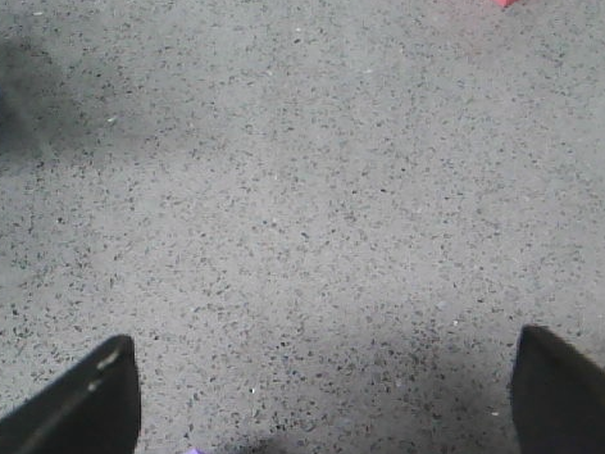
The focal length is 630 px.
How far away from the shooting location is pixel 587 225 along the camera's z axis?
1.072 feet

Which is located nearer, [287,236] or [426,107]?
[287,236]

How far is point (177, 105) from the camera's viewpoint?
0.364m

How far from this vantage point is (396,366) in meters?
0.298

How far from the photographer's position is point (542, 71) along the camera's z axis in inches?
14.56

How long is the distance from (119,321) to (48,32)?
0.632 ft

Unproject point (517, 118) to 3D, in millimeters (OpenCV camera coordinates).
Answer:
(123, -62, 356)

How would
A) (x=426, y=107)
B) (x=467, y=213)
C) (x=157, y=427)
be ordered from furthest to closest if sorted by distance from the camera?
(x=426, y=107), (x=467, y=213), (x=157, y=427)

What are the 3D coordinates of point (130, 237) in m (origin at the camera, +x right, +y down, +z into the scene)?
(-0.089, 0.005, 0.329)

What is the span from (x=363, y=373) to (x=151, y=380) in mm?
98

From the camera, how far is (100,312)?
1.026ft

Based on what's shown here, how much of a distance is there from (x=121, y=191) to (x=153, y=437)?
0.419ft

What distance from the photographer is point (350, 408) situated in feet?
0.954

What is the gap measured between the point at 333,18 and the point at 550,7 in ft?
0.449

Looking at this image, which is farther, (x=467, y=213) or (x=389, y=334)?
(x=467, y=213)

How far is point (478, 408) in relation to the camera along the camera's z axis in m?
0.290

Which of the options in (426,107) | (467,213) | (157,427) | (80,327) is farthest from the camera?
(426,107)

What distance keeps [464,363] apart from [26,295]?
214 mm

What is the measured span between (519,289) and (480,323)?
0.092 feet

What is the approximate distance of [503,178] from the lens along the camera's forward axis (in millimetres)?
339

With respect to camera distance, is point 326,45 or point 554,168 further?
point 326,45

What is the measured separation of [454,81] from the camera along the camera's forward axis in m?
0.368

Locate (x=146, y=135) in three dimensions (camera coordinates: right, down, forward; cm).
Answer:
(-8.7, -5.1, 35.5)
